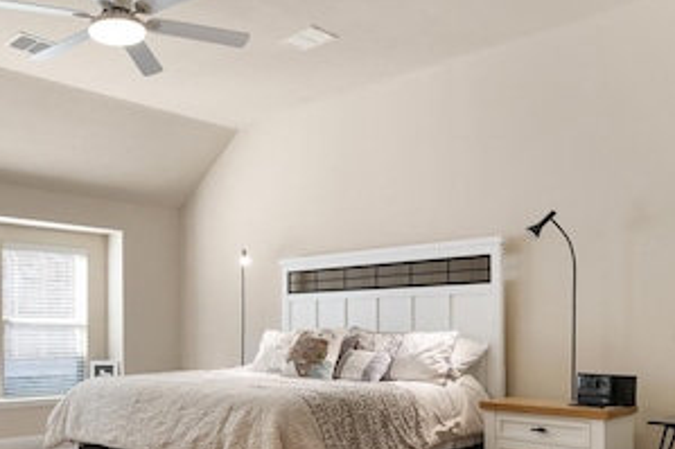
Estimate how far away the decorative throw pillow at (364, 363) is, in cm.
485.2
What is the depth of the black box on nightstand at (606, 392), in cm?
406.6
